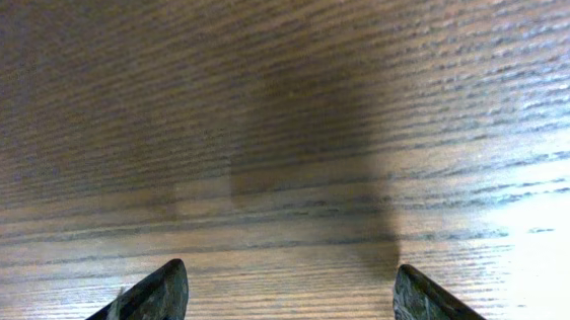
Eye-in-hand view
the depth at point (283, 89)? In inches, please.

3.5 in.

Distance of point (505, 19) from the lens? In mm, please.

Looks like 69 mm.

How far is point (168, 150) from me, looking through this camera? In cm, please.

It's about 10.6 cm away.

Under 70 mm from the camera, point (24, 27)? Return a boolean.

false

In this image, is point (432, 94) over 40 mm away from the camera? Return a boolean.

true

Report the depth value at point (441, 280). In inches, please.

3.8 in from the camera.

